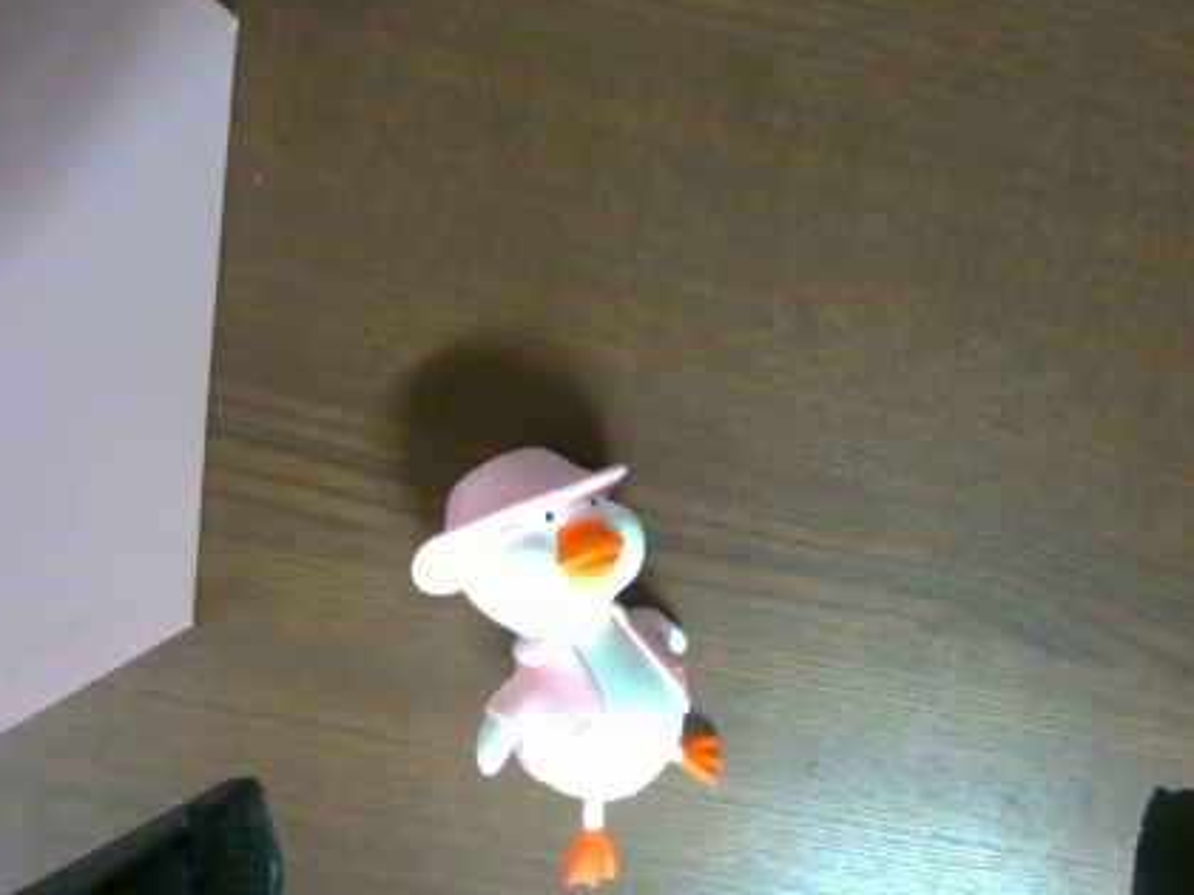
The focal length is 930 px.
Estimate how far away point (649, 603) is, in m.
0.304
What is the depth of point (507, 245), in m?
0.286
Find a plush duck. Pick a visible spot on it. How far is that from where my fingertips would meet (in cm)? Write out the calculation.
Where the fingertips would meet: pixel (717, 832), depth ~ 9.5 cm
Plush duck: pixel (535, 549), depth ~ 24.8 cm
Ahead = object depth - fingertip depth = 24.8 - 9.5 = 15.3 cm
Right of the fingertips ~ -4.9 cm
Down from the fingertips ~ -2.0 cm
Distance = sqrt(ahead**2 + right**2 + down**2) = sqrt(15.3**2 + (-4.9)**2 + (-2.0)**2) = 16.2 cm
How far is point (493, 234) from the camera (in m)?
0.286
